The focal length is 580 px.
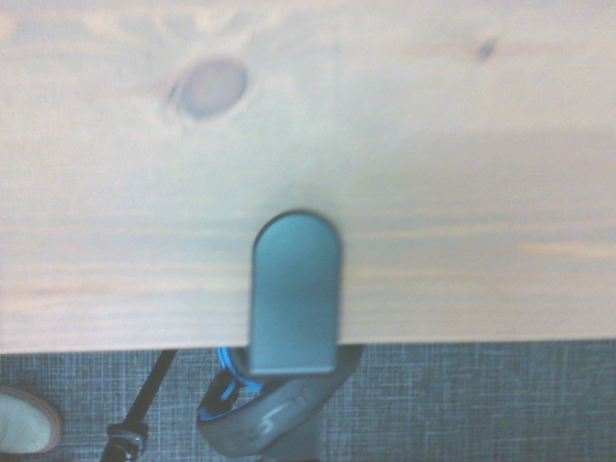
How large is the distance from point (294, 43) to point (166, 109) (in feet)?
0.173

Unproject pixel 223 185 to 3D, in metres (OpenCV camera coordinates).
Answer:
(-0.032, -0.015, 0.218)

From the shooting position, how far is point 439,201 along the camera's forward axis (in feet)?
0.731

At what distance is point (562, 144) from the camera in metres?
0.221

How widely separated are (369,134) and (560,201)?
0.078m

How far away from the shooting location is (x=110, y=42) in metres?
0.212

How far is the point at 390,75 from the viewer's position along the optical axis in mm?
217

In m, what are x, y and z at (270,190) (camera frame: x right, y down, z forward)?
(-0.014, -0.014, 0.219)

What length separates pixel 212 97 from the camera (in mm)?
215

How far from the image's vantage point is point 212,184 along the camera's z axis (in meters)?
0.218

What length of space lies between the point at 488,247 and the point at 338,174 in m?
0.065

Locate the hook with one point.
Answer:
(295, 297)

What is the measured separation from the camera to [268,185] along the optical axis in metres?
0.219

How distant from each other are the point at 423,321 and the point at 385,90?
0.292 ft

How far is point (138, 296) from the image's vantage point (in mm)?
220
